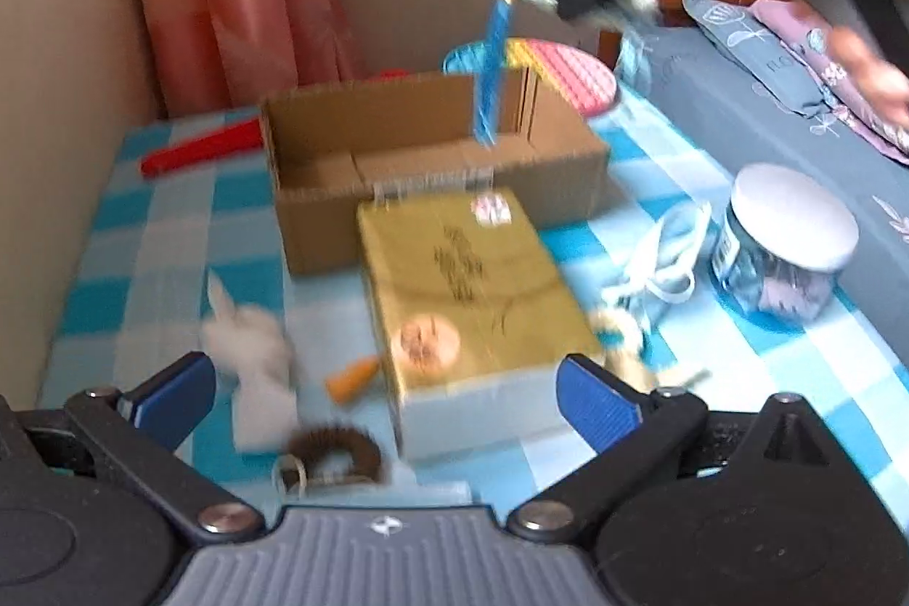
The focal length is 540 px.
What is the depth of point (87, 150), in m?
0.42
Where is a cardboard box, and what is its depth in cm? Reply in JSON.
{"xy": [341, 143], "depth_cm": 43.8}
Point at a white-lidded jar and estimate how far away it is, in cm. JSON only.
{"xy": [785, 245], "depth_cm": 25.5}
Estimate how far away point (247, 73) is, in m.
0.59
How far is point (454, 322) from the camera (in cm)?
23.6
